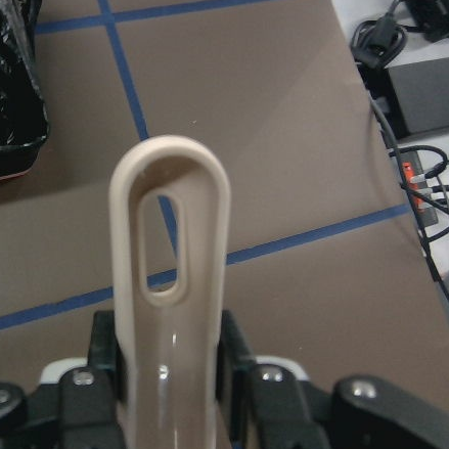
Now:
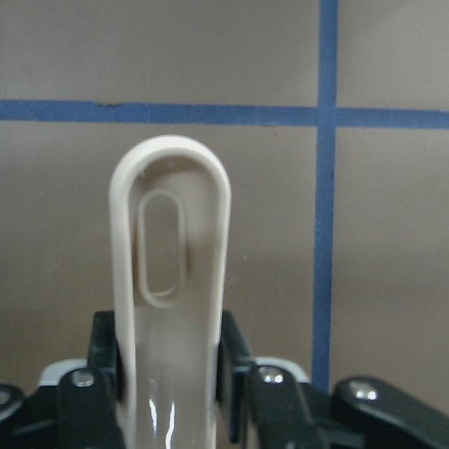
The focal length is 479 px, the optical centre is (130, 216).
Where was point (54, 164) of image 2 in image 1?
[33, 349]
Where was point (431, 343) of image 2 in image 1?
hidden
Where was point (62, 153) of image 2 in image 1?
[37, 341]
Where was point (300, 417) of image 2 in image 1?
on the gripper
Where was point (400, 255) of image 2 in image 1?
[255, 339]
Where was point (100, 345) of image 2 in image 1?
on the gripper
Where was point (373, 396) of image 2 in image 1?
on the gripper
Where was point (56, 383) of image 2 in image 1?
on the gripper
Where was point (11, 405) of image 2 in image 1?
on the gripper
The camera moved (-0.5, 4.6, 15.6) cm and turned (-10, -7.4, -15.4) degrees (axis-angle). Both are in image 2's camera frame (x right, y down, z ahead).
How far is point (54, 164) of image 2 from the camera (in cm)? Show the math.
Match in image 1: (33, 349)
Lens distortion: small
Corrected for the turn = (33, 349) rotated by (10, 7.4, 15.4) degrees = (78, 241)
Shift in y = 241 - 164 = 77 px
Pixels from centre = 241 - 216 = 25 px
Depth = (focal length × move down - pixels from centre × move ahead) / shift = (479 × 4.6 - 25 × 15.6) / 77 = (2203.4 - 390) / 77 = 1813.4 / 77 = 23.6 cm
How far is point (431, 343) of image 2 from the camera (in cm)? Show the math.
Match in image 1: hidden, so can't triangulate
Estimated depth ≈ 25.5 cm
